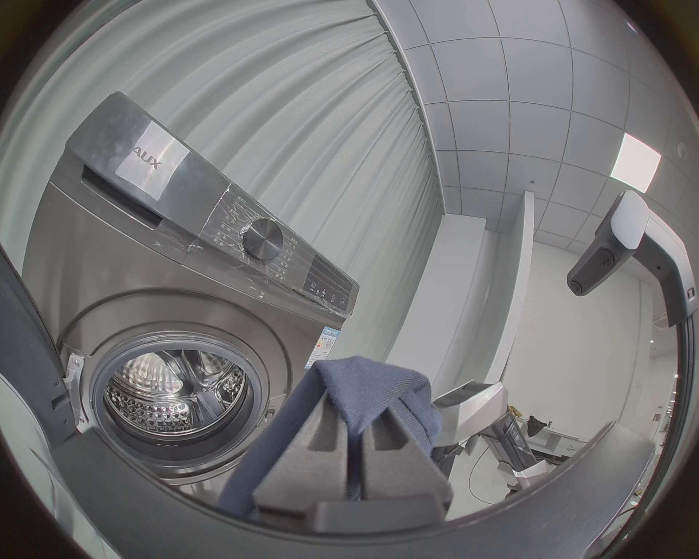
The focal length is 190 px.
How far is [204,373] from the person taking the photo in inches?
19.68

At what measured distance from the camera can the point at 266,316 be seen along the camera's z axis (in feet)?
0.98

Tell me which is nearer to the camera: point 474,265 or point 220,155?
point 220,155

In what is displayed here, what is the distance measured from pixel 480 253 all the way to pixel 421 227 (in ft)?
4.08

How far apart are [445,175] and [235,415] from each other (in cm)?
305.4

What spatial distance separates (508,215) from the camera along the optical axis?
2.21m

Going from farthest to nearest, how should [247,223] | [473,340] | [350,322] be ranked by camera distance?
[473,340] → [350,322] → [247,223]

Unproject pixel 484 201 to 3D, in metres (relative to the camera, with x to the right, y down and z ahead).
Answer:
(1.973, -1.129, 2.259)

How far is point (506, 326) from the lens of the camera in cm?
139.2

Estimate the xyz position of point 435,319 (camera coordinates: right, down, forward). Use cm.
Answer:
(117.5, 55.0, 240.4)

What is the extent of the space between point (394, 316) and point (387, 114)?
6.748 ft

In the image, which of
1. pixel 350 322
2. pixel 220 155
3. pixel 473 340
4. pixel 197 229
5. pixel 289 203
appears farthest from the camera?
pixel 473 340

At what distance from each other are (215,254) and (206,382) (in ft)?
1.91

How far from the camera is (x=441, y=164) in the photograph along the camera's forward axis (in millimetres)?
2123

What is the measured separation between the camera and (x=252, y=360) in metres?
0.31

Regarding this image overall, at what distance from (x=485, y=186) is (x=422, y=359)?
97.07 inches

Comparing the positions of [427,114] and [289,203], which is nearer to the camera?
[289,203]

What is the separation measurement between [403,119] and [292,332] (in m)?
1.99

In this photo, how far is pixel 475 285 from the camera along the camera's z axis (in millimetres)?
2468

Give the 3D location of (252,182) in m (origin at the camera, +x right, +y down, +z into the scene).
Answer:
(-0.402, -0.407, 0.692)

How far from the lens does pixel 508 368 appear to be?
129.1cm

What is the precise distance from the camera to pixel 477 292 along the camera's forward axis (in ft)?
7.97

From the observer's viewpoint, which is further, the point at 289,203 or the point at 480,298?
the point at 480,298
